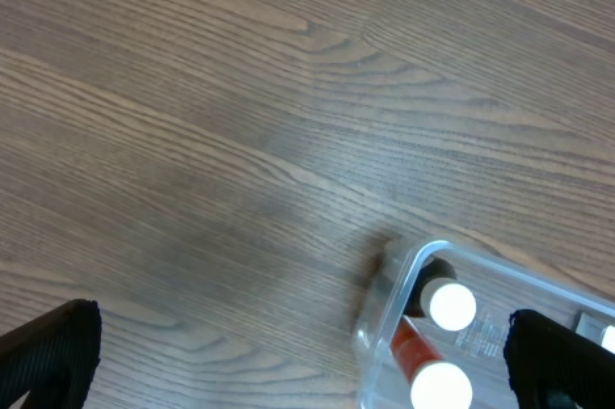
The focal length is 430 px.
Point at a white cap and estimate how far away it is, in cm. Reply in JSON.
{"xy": [441, 387], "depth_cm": 23.7}
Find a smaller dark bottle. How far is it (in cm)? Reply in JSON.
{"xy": [441, 299], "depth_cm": 26.3}
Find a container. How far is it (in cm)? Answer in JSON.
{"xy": [471, 348], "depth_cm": 38.0}
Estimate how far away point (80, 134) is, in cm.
36.1
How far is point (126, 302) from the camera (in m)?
0.361
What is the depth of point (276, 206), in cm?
37.1
